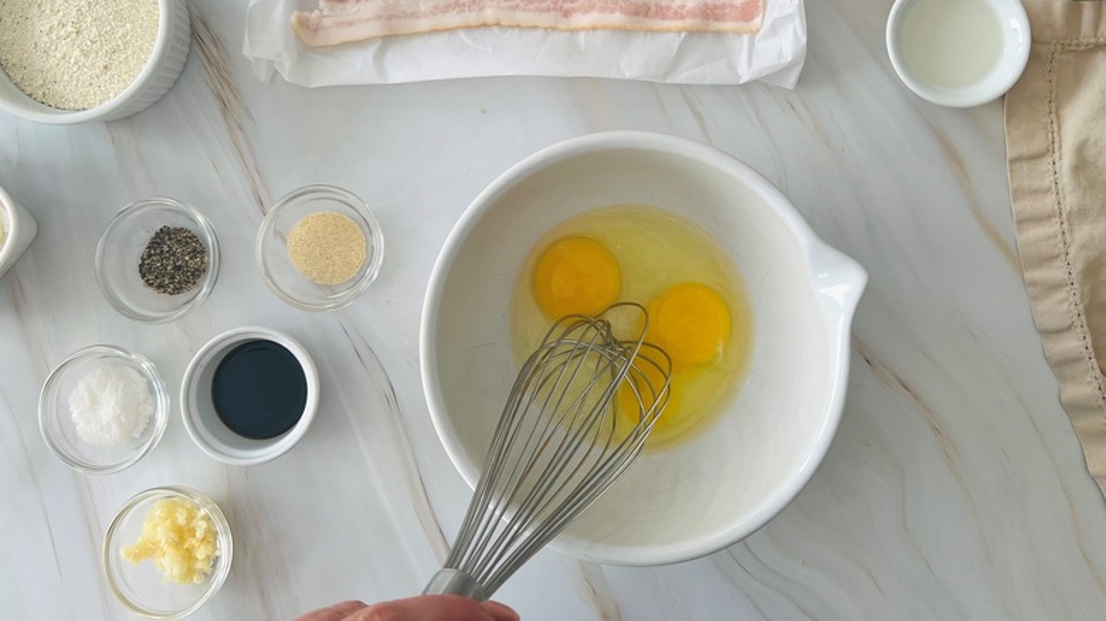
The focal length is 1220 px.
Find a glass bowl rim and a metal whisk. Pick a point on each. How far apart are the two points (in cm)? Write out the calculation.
Glass bowl rim: pixel (156, 411), depth ~ 59.3 cm
Metal whisk: pixel (557, 444), depth ~ 57.8 cm
Offset across the image ~ 19.5 cm
Depth offset = 59.3 - 57.8 = 1.5 cm
Total distance = sqrt(offset across the image**2 + depth offset**2) = sqrt(19.5**2 + 1.5**2) = 19.6 cm
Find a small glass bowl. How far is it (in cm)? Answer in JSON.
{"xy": [64, 423], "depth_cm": 60.1}
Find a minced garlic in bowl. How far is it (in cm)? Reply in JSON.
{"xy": [176, 542], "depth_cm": 57.3}
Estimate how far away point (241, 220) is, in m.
0.596
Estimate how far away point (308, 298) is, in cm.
59.5
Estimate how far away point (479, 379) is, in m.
0.568
